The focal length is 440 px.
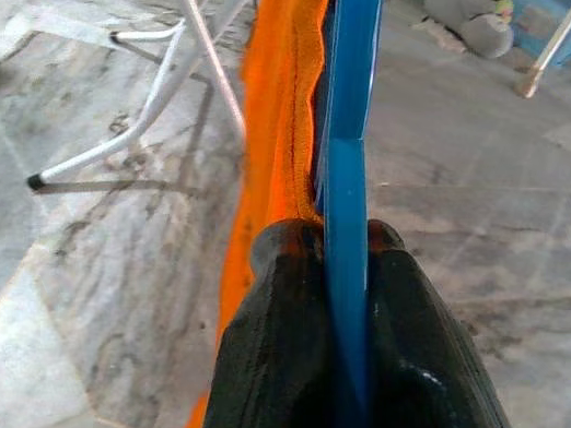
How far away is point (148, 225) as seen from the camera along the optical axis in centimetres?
85.1

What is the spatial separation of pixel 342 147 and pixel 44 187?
2.951 feet

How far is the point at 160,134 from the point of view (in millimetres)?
985

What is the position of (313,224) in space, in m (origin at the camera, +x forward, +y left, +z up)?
(0.084, -0.005, -0.002)

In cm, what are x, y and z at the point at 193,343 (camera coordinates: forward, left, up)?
(74.3, 15.5, -21.6)

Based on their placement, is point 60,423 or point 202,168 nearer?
point 60,423

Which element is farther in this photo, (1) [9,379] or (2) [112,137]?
(2) [112,137]

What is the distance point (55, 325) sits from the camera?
27.89 inches

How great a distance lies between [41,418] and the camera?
2.078ft

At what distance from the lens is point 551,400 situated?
0.837 m

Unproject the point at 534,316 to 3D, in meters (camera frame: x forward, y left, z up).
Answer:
(0.934, -0.523, -0.215)

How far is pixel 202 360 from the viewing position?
0.729 meters

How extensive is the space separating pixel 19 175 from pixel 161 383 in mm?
490

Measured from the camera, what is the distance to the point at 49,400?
648 mm

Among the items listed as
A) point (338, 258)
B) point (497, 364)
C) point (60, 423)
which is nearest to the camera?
point (338, 258)

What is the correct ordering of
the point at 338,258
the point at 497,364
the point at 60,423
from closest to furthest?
1. the point at 338,258
2. the point at 60,423
3. the point at 497,364

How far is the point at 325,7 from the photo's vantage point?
0.100 m

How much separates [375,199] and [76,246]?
62.3 centimetres

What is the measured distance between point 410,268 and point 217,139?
38.44 inches

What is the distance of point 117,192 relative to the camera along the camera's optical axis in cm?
87.7

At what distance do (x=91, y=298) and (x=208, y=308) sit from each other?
19.6cm

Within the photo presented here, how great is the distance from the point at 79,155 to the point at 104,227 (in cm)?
18.6

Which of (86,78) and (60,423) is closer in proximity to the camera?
(60,423)
